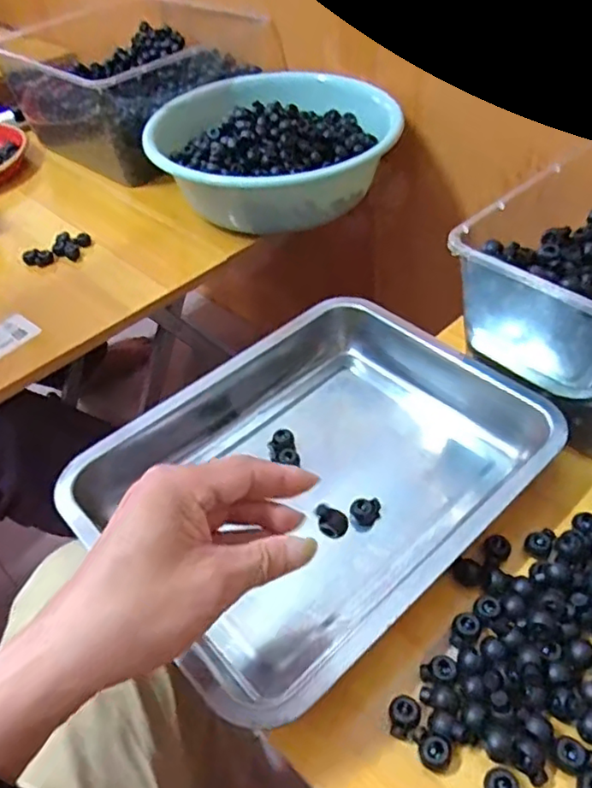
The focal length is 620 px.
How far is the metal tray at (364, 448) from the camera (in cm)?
46.4
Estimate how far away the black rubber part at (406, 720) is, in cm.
35.3
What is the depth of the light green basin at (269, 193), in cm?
76.0
